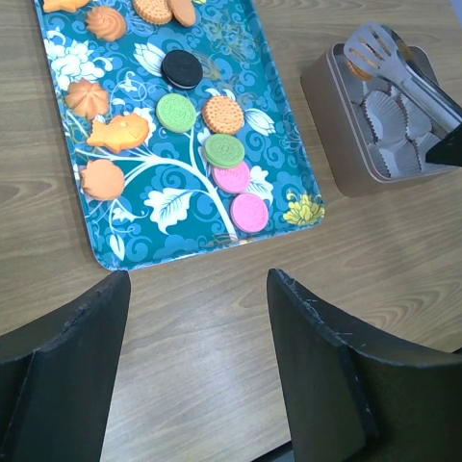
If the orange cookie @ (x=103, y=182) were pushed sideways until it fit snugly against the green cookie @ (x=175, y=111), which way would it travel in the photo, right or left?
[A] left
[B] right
[B]
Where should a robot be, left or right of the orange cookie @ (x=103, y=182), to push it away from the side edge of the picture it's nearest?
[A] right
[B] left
[B]
